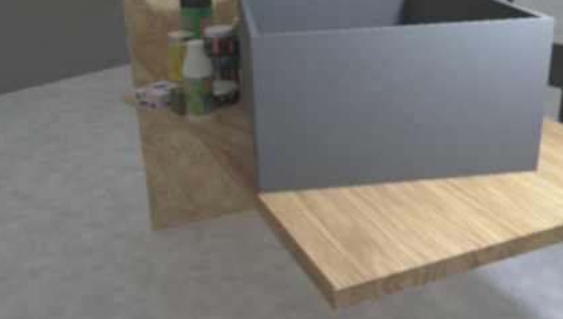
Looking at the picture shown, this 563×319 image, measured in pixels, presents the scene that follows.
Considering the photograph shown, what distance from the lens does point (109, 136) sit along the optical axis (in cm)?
276.8

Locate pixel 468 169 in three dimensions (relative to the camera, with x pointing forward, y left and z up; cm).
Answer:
(87.3, -26.5, -1.4)

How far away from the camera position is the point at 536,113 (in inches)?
33.43

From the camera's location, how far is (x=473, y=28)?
79.1 cm

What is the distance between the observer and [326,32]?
2.539ft

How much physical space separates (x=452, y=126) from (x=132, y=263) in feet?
4.025

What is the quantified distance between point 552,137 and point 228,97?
582mm

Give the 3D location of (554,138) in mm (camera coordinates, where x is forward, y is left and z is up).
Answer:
(993, -442, 34)

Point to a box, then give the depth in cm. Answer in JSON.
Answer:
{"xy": [154, 94], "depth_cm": 120.5}

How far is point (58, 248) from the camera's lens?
1904 millimetres

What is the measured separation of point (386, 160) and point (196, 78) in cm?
40.5

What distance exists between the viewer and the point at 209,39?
125.8 centimetres

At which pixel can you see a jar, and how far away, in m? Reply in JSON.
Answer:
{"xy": [177, 52], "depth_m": 1.332}

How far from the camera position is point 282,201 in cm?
83.3

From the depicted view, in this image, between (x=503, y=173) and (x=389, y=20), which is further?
(x=389, y=20)

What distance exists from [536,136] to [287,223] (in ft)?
1.242

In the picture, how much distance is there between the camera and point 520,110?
2.773ft
